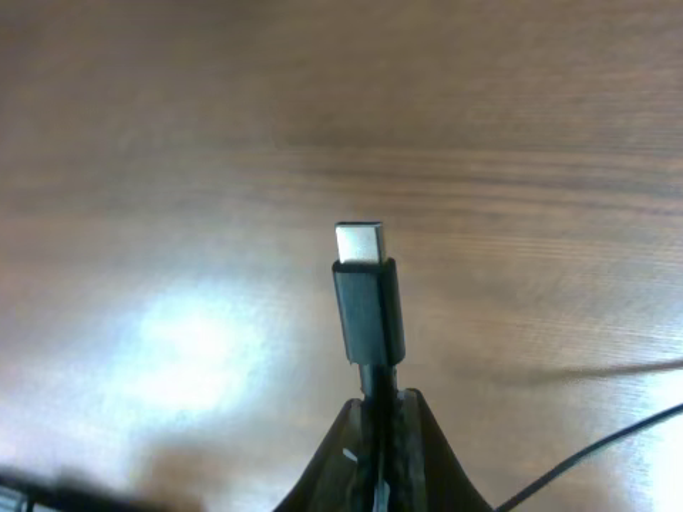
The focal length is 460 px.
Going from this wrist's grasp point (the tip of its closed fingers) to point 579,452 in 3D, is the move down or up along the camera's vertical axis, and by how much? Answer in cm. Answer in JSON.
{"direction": "down", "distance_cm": 8.9}

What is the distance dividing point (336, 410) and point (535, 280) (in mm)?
176

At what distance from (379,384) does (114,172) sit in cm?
34.4

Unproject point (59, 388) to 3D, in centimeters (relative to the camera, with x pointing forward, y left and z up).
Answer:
(48.0, 28.1, -13.3)

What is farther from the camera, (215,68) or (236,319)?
(236,319)

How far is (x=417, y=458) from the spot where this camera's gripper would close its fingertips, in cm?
2.9

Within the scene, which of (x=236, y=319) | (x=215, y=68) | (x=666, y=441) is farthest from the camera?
(x=236, y=319)

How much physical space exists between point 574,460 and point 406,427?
0.873 ft

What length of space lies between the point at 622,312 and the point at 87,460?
0.524 meters

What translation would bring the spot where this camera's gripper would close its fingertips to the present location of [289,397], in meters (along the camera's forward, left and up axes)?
(0.267, 0.046, -0.075)

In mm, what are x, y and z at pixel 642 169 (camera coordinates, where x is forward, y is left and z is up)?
(222, -153, 44)

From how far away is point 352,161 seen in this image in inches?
11.21

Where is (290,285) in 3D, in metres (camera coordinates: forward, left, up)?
(0.330, 0.035, -0.021)

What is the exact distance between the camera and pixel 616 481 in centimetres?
27.4

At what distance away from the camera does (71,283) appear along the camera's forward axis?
42.5 cm

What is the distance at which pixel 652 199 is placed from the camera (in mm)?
224

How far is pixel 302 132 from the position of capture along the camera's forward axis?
0.293 metres

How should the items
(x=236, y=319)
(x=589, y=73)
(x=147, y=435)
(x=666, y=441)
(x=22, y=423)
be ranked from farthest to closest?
(x=22, y=423), (x=147, y=435), (x=236, y=319), (x=666, y=441), (x=589, y=73)

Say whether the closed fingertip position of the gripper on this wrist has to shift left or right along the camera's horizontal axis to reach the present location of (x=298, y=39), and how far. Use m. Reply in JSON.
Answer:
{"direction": "left", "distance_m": 0.032}

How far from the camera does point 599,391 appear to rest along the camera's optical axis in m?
0.263

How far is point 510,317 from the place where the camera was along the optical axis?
0.272 metres

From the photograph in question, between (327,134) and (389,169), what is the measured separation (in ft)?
0.146

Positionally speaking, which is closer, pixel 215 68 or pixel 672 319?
pixel 672 319

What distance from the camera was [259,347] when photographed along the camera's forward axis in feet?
1.177

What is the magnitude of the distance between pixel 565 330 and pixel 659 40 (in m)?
0.157

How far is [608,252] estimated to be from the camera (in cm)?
23.9

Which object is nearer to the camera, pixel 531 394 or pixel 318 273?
pixel 531 394
